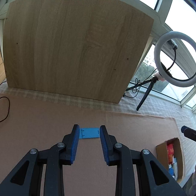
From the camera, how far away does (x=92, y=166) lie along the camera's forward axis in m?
0.225

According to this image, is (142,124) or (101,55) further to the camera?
(142,124)

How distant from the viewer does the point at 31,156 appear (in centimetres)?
5.1

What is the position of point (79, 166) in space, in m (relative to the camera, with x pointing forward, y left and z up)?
(0.214, 0.051, -0.203)

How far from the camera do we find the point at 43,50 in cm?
23.2

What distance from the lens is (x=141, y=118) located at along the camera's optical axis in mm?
425

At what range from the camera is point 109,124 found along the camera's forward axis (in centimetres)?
34.7

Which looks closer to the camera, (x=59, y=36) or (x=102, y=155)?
(x=59, y=36)

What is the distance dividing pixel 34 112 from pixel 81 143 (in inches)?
7.82

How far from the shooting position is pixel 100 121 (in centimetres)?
34.4

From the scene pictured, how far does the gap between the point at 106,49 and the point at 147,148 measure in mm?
425

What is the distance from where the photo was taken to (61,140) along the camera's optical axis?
25.0cm

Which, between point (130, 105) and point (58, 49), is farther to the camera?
point (130, 105)

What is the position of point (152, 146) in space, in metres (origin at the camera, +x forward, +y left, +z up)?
(0.334, -0.260, -0.219)

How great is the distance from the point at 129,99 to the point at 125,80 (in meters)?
0.167

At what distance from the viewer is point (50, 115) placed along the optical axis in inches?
11.52

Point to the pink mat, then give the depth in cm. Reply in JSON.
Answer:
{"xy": [36, 120], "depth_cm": 26.0}

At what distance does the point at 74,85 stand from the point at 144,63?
400 mm
